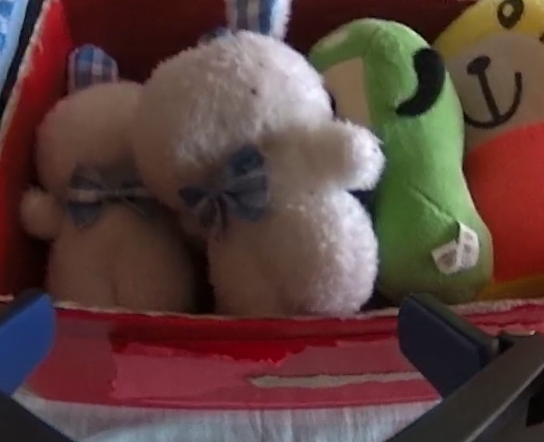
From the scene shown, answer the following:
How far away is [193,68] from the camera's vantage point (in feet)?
0.629

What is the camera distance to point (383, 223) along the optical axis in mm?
202

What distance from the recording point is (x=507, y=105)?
241mm

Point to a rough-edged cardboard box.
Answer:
[215,362]

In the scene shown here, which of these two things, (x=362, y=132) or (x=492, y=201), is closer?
(x=362, y=132)

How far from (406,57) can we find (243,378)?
0.145m

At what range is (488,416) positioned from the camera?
2.89 inches

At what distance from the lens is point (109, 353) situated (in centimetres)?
20.1

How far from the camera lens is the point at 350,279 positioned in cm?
17.8

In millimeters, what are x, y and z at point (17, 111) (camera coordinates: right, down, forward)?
(-107, -45, 219)

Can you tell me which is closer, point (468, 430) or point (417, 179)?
point (468, 430)

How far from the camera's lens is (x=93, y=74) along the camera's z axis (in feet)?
0.962

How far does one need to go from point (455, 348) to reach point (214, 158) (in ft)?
0.366

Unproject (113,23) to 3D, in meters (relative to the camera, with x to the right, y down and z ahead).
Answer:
(-0.086, -0.108, 0.290)

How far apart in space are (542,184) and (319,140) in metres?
0.108

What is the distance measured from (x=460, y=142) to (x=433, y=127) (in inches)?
0.65

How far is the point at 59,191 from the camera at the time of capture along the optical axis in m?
0.238

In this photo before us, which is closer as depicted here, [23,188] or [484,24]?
[23,188]
